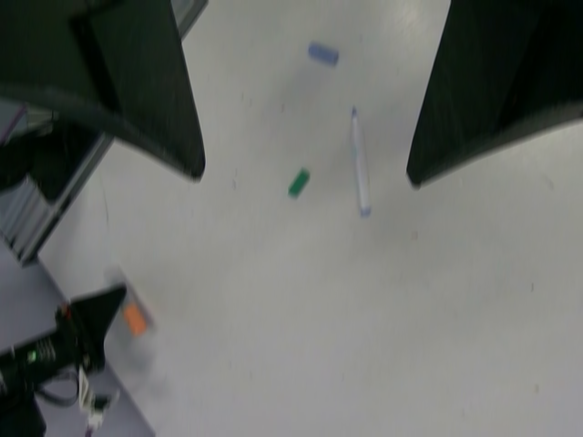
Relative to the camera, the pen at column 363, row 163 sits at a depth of 379 millimetres.
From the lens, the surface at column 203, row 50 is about 433 millimetres away.
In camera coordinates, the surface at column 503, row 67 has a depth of 84 millimetres.
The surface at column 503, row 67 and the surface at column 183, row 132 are 96 millimetres apart.
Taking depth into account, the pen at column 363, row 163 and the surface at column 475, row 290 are 174 millimetres apart.
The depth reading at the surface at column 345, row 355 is 440 millimetres.
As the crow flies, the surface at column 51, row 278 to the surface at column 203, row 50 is 581 millimetres.
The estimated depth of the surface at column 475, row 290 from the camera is 359 millimetres.
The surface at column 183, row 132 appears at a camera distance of 123 millimetres.
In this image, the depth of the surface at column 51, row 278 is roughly 720 millimetres.
